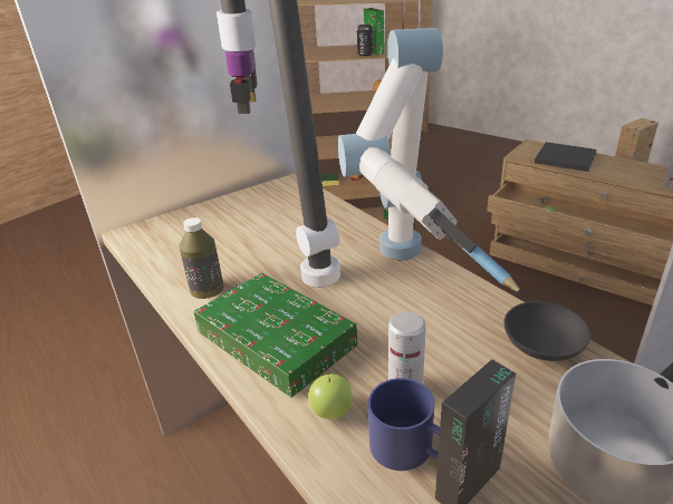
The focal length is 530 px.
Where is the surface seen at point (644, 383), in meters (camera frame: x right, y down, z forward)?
(0.424, 0.181, 0.695)

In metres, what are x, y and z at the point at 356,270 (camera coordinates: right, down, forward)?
(0.042, 0.038, 1.101)

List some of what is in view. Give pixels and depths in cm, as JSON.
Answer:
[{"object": "marker", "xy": [493, 268], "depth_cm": 69.7}, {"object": "box", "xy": [277, 332], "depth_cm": 87.3}, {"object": "can", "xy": [406, 346], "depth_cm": 73.4}, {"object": "bottle", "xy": [200, 261], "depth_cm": 100.5}]

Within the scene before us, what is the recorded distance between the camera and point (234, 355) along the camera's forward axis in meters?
0.894

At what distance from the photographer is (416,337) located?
72.8 cm

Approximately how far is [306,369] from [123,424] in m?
1.150

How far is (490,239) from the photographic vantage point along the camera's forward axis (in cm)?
253.8

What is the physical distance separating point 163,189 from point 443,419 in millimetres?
991

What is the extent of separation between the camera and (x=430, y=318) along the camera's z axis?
955 millimetres

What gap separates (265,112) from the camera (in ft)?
4.624

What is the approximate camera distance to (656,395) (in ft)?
2.252

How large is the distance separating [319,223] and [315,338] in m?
0.242

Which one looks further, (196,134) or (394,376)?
(196,134)

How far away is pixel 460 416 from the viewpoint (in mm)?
549

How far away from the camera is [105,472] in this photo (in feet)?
5.182

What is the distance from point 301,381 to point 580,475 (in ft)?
1.342

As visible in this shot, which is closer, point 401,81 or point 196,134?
point 401,81

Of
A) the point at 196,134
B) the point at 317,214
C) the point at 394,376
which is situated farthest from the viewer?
the point at 196,134
